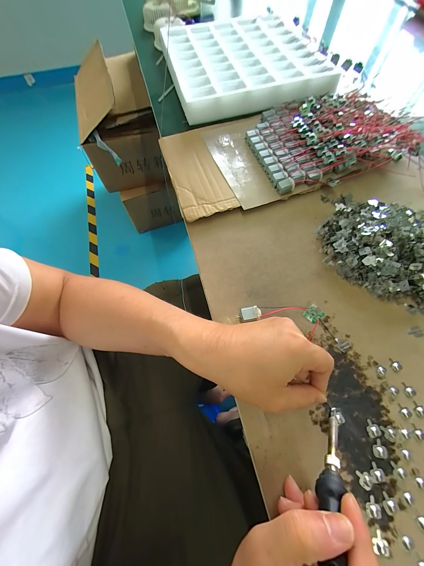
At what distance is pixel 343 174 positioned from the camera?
1.161 ft

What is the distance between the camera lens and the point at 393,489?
20.8cm

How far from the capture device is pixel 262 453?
0.223 meters

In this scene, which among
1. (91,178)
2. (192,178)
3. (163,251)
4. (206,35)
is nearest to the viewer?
(192,178)

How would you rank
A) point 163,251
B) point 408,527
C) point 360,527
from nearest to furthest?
point 360,527 → point 408,527 → point 163,251

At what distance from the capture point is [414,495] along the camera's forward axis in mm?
205

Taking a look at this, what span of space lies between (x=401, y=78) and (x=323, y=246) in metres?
1.184

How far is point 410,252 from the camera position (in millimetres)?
277

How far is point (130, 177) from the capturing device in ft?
3.350

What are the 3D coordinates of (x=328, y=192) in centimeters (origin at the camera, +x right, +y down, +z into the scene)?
(18.4, -14.3, 35.0)

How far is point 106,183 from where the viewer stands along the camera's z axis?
105.7 cm

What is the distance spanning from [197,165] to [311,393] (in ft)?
1.205

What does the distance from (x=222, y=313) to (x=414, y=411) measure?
0.227 metres

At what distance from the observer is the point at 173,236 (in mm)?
1269

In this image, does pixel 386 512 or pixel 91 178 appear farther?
pixel 91 178

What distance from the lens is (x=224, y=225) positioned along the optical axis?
34.6cm

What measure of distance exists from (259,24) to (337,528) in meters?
0.844

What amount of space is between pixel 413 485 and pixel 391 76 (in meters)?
1.375

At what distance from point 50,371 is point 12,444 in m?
0.083

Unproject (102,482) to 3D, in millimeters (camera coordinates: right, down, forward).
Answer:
(-128, 232, 258)

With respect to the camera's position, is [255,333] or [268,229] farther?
[268,229]

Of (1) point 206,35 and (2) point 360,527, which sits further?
(1) point 206,35

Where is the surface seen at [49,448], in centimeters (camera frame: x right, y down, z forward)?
(-17.9, 18.2, 24.3)
